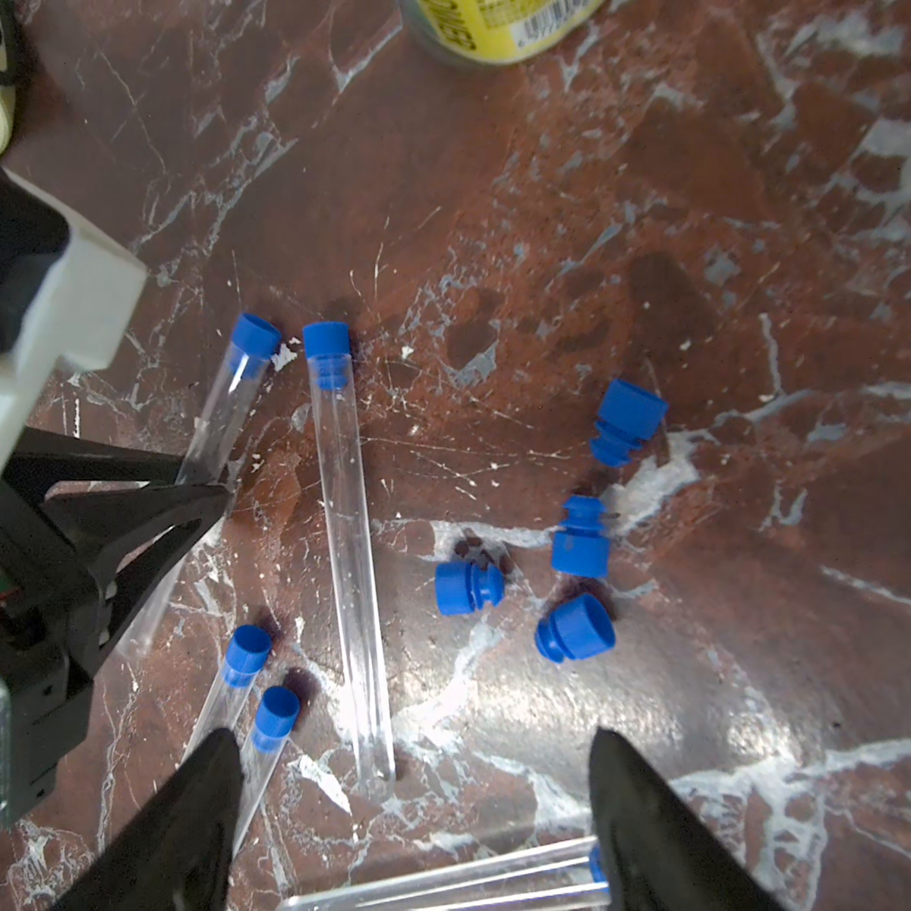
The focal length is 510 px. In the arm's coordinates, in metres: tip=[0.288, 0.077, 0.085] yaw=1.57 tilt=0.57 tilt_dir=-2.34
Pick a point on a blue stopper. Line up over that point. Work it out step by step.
Blue stopper: at (576, 634)
Spot straight below the gripper: (515, 605)
Gap right in the picture ≈ 0.021 m
Gap up in the picture ≈ 0.000 m
Picture right, in the arm's axes = (cos(yaw), sin(yaw)) = (cos(1.57), sin(1.57)) = (0.001, 1.000)
Picture up, in the arm's axes = (-sin(yaw), cos(yaw)) = (-1.000, 0.001)
Move = gap right · picture right + gap up · picture up = 0.021 · (0.001, 1.000) + 0.000 · (-1.000, 0.001) = (0.000, 0.021) m
Target = tip + move = (0.288, 0.077) + (0.000, 0.021) = (0.288, 0.098) m
Length of the move = √(0.000² + 0.021²) = 0.021 m
Lined up before moving (within 0.02 m)? 0.021 ≥ 0.02, so no
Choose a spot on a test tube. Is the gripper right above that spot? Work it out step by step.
Test tube: at (329, 339)
Spot straight below the gripper: (515, 605)
Gap right in the picture ≈ -0.062 m
Gap up in the picture ≈ 0.081 m
Picture right, in the arm's axes = (cos(yaw), sin(yaw)) = (cos(1.57), sin(1.57)) = (0.001, 1.000)
Picture up, in the arm's axes = (-sin(yaw), cos(yaw)) = (-1.000, 0.001)
Move = gap right · picture right + gap up · picture up = -0.062 · (0.001, 1.000) + 0.081 · (-1.000, 0.001) = (-0.081, -0.062) m
Target = tip + move = (0.288, 0.077) + (-0.081, -0.062) = (0.207, 0.015) m
Length of the move = √((-0.081)² + (-0.062)²) = 0.102 m
Lined up (within 0.02 m)? 0.102 ≥ 0.02, so no
